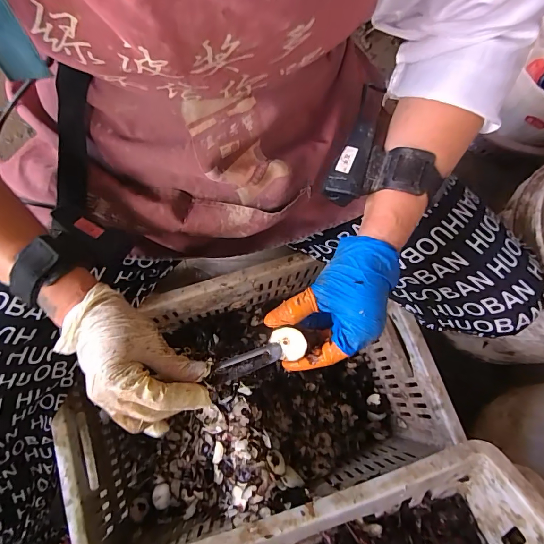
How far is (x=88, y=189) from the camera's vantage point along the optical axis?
0.363m

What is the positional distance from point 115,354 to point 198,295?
20.8cm

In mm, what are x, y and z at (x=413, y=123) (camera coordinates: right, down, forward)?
(118, -123, 321)

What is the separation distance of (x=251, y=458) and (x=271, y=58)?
408mm

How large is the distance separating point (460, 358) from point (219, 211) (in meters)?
0.738

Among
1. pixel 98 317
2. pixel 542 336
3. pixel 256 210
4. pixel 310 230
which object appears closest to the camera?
pixel 98 317

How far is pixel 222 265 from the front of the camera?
1.685 feet

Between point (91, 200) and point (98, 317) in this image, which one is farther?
point (91, 200)

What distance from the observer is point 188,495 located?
505mm

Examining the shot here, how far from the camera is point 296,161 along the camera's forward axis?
0.358m

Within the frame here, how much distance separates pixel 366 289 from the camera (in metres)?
0.301

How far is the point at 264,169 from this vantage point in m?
0.347

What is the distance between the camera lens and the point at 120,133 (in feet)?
1.097

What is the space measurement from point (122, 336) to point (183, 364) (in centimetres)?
5.6

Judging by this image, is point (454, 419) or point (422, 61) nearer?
point (422, 61)

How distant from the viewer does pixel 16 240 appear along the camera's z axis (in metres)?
0.282

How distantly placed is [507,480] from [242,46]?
40.4cm

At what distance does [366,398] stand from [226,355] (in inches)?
10.21

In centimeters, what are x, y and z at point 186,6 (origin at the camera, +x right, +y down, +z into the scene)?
(-4.1, -12.5, 18.1)

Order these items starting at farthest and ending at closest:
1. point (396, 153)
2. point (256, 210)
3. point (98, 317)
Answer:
point (256, 210) → point (396, 153) → point (98, 317)

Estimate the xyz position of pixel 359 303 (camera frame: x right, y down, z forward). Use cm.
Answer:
(7.1, 2.7, 30.2)

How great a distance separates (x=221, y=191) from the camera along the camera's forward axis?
0.371 meters
